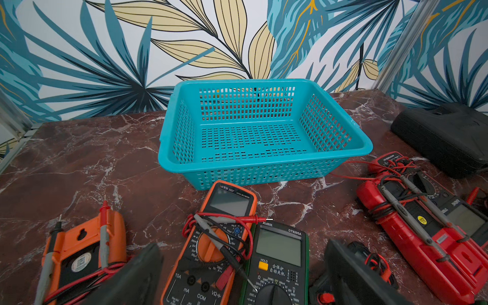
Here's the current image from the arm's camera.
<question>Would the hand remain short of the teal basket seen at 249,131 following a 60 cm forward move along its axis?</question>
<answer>No</answer>
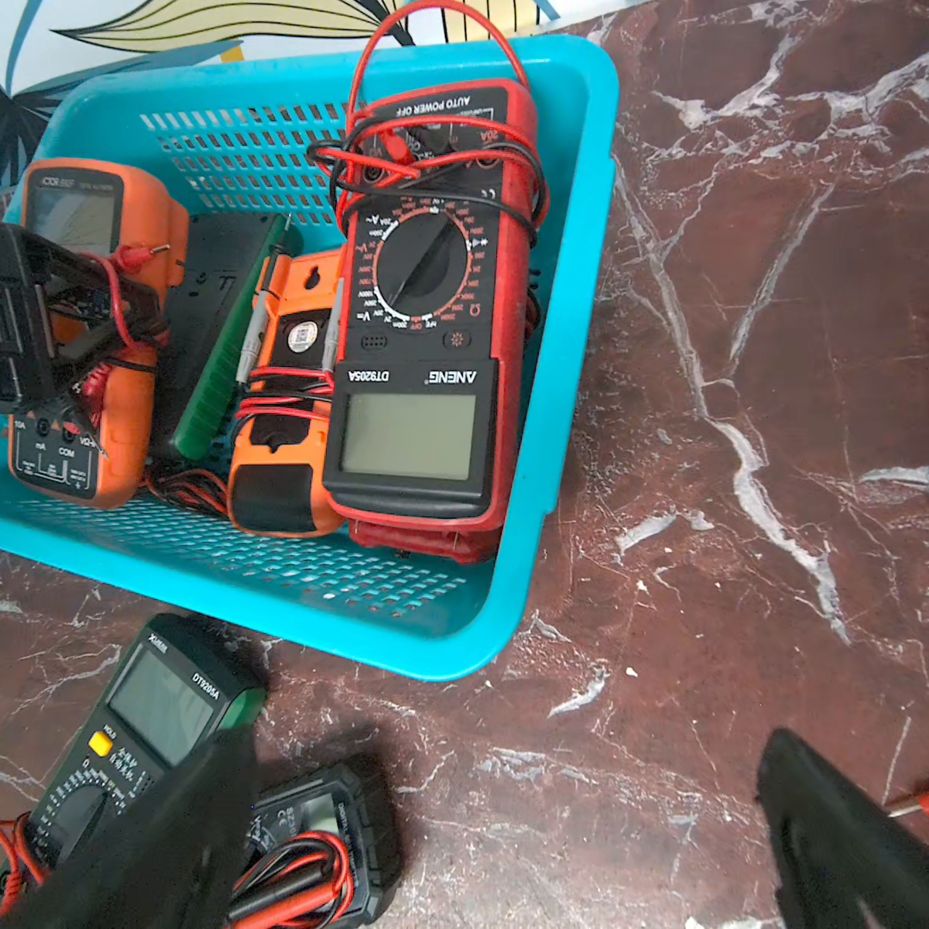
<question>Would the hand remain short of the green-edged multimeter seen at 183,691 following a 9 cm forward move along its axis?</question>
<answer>Yes</answer>
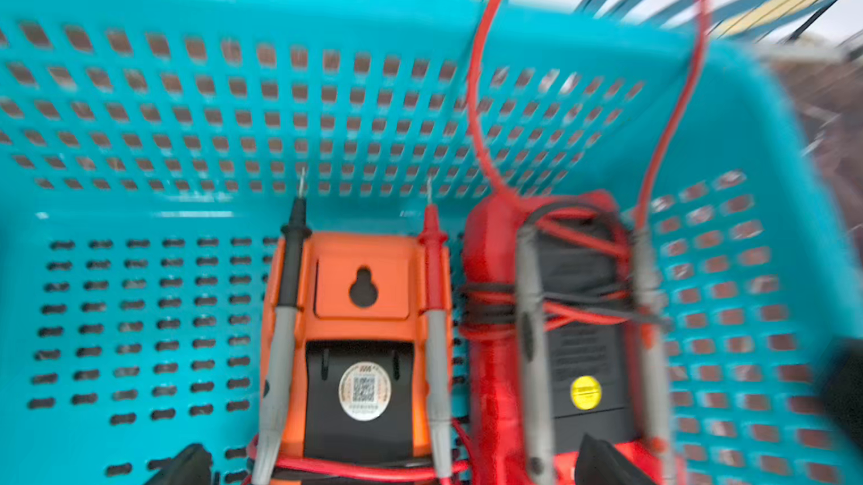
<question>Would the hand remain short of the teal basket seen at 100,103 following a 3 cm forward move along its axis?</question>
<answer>Yes</answer>
